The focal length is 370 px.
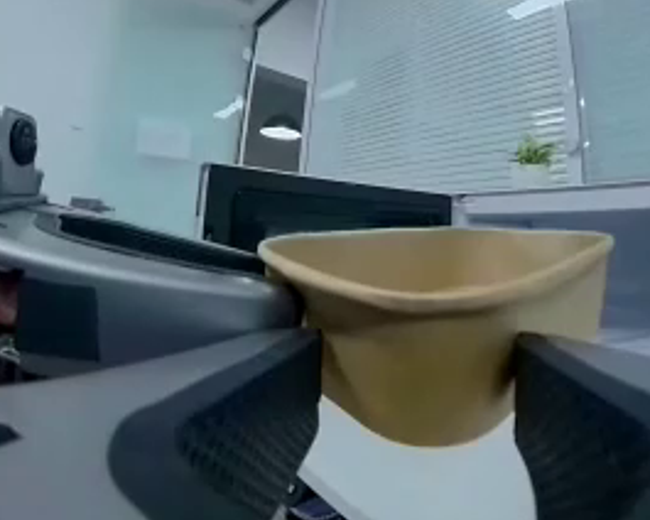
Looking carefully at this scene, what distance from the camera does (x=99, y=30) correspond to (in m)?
1.729

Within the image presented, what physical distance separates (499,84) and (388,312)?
88.2 cm

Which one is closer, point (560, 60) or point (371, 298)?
point (371, 298)

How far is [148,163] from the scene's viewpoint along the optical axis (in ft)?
6.486

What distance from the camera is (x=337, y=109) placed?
1.331 m

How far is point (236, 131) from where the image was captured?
2195 millimetres

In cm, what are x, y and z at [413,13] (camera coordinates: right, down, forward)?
(26.4, -78.7, 99.3)

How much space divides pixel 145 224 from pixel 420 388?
7.120ft

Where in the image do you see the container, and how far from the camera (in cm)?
[447, 317], 10.0 cm

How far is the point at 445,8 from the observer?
884 millimetres

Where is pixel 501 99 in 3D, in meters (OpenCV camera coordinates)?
(0.420, -0.374, 0.761)

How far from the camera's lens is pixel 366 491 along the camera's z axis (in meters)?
0.276

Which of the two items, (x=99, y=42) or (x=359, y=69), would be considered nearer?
(x=359, y=69)

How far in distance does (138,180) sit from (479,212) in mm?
1954

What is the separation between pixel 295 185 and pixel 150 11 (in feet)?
7.263

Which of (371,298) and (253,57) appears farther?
(253,57)

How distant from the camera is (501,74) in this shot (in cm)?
75.1

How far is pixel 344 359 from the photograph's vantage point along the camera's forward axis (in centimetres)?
11.8
